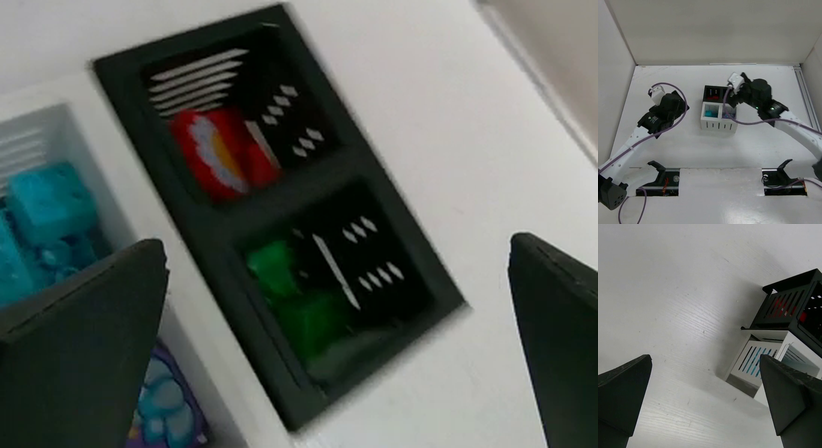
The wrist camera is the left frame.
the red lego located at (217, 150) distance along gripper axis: 15.0 centimeters
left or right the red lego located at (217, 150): Left
